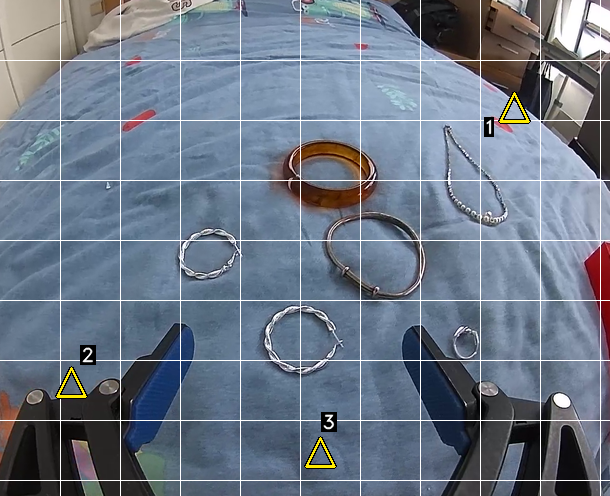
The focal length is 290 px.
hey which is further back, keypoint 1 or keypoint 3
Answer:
keypoint 1
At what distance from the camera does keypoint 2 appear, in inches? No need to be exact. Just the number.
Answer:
5
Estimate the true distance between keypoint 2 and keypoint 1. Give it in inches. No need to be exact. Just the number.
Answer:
33
